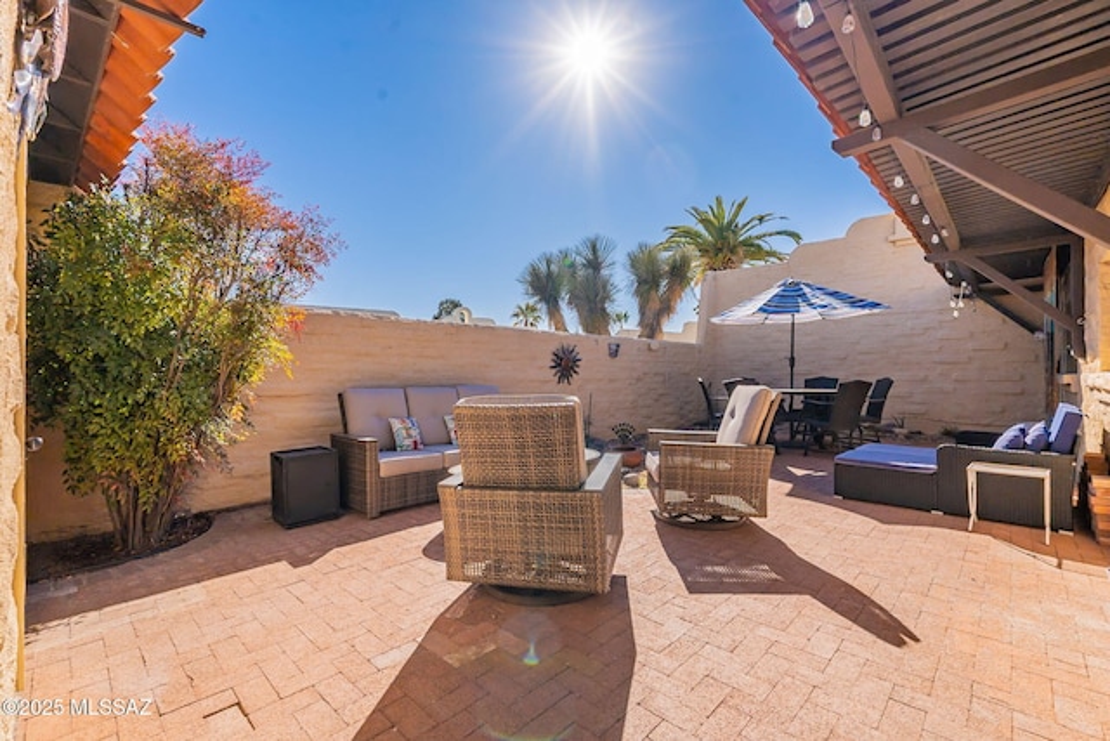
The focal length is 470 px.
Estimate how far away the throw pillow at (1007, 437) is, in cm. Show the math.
Opposite edges: (991, 446), (1023, 446)
Real span: about 26.5 cm
Apparent span = 1023 - 991 = 32 px
Depth = focal length * real span / apparent span = 470 * 26.5 / 32 = 389.2 cm
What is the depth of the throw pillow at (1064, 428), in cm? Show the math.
Opposite edges: (1071, 404), (1056, 452)
Real span: about 37.9 cm
Apparent span = sqrt((1071 - 1056)^2 + (452 - 404)^2) = 50 px
Depth = focal length * real span / apparent span = 470 * 37.9 / 50 = 356.3 cm
